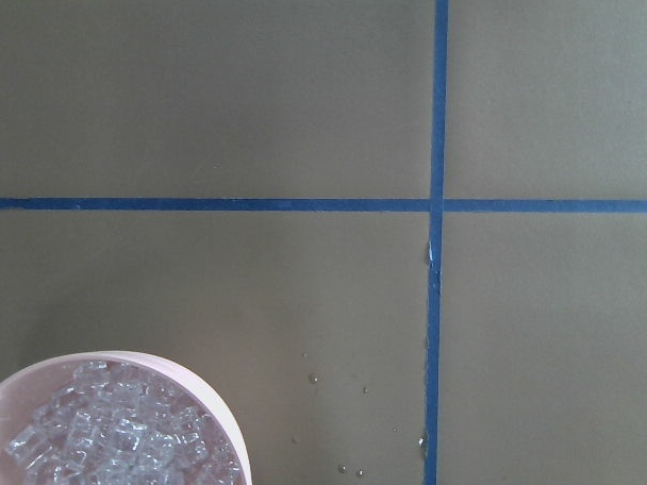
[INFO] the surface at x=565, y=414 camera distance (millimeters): 395
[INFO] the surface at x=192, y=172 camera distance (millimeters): 400
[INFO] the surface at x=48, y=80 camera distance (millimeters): 403
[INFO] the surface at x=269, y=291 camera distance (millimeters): 401
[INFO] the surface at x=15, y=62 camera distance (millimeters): 403
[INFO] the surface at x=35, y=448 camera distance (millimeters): 366
